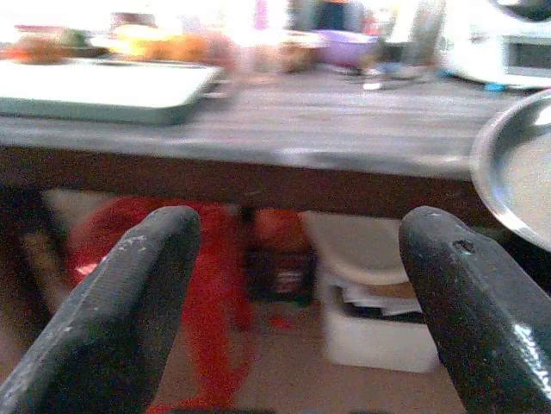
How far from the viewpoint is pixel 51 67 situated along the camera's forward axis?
0.552 m

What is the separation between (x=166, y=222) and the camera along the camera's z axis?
0.269ft

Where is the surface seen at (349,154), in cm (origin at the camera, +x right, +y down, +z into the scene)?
(7.3, -5.2, 35.9)

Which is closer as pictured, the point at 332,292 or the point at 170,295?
the point at 170,295

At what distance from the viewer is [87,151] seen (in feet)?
1.208

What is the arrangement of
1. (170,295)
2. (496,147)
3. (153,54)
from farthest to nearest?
(153,54) > (496,147) > (170,295)

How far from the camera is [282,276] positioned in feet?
3.404

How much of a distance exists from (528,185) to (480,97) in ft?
1.167

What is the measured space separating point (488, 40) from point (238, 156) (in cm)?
61.0

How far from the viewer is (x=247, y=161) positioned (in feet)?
1.198

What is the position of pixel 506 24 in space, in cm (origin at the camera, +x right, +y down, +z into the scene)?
(44.3, -35.1, 67.7)

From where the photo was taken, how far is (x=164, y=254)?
0.073 meters

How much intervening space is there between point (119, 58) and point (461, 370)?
75.5 centimetres

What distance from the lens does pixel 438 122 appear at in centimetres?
45.9

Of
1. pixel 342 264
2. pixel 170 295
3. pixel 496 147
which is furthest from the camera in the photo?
pixel 342 264

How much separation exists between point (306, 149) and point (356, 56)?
1.664 ft

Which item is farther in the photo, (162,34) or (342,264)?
(342,264)

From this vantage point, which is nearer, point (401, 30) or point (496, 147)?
point (496, 147)

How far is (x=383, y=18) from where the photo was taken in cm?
84.6

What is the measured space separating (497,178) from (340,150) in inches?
5.93

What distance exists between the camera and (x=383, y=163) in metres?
0.357

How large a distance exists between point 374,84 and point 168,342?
65.3cm

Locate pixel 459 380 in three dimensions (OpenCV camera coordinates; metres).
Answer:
(0.037, 0.036, 0.070)
